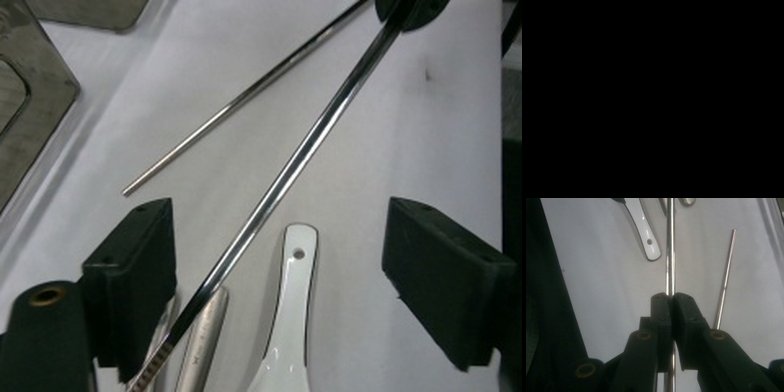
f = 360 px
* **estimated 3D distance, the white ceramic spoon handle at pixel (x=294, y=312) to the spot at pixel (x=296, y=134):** 10.6 centimetres
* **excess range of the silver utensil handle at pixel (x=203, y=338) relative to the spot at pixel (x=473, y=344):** 10.0 centimetres
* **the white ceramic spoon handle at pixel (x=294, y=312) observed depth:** 16.8 centimetres
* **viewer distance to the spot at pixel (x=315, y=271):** 18.3 centimetres
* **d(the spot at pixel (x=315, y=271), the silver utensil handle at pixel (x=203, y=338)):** 6.5 centimetres
